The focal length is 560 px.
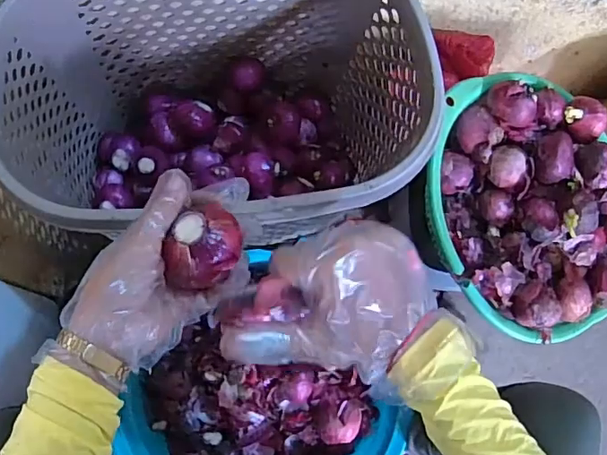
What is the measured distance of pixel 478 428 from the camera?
33.4 centimetres

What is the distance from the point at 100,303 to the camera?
0.325 m

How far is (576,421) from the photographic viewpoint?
38.6 centimetres

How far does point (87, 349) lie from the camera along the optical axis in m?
0.318

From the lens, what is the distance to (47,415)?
303 mm

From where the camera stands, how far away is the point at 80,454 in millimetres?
310

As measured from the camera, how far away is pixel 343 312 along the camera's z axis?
0.351 m

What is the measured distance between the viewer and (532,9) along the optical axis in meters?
0.698
